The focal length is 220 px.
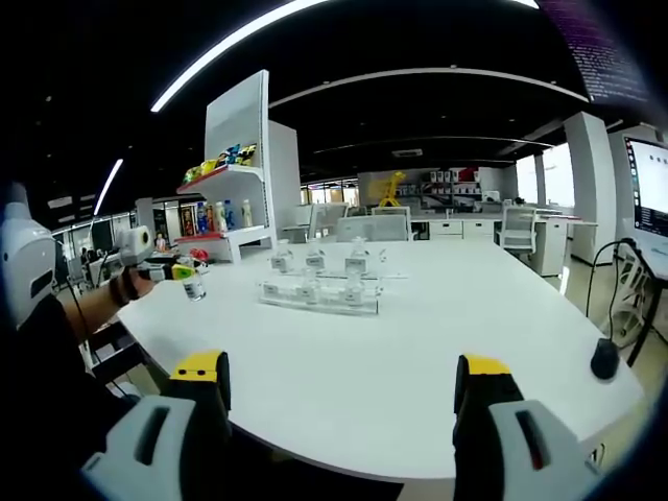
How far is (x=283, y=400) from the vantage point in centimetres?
24.2

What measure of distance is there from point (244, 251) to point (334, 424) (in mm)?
1401

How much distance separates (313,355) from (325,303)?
17.7 cm

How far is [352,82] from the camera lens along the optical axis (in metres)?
2.552

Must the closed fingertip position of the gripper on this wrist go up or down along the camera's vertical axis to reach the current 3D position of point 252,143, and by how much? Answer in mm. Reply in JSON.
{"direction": "up", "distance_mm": 793}

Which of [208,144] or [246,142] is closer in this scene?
[246,142]

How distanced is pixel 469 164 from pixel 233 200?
5978 millimetres

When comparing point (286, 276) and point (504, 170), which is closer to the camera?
point (286, 276)

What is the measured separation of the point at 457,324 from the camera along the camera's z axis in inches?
14.88

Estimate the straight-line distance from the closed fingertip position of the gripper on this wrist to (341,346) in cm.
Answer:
26.4

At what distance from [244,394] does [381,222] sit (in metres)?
1.240

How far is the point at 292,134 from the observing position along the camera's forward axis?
3.623 meters

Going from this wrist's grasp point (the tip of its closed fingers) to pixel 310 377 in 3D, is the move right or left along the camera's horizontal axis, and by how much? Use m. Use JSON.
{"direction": "left", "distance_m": 0.060}

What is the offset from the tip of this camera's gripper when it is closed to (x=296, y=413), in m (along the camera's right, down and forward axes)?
(-0.069, 0.149, 0.091)

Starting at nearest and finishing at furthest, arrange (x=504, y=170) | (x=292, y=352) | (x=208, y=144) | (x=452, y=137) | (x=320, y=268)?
(x=292, y=352) < (x=320, y=268) < (x=208, y=144) < (x=452, y=137) < (x=504, y=170)

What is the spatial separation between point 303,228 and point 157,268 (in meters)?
2.691

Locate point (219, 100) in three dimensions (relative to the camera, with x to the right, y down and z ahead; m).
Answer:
(-1.044, -1.283, 1.320)

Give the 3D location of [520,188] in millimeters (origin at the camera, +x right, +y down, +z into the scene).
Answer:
(4775, -1706, 4309)

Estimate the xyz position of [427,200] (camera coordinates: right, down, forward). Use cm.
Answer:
(227.1, -136.5, 549.6)

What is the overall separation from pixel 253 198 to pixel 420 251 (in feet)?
3.531

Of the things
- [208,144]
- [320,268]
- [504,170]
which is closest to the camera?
[320,268]

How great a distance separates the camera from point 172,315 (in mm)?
480

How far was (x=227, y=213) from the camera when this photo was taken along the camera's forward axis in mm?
1408

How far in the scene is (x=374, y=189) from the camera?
117.93 inches

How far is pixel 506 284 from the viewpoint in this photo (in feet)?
1.640

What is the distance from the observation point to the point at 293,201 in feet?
12.006
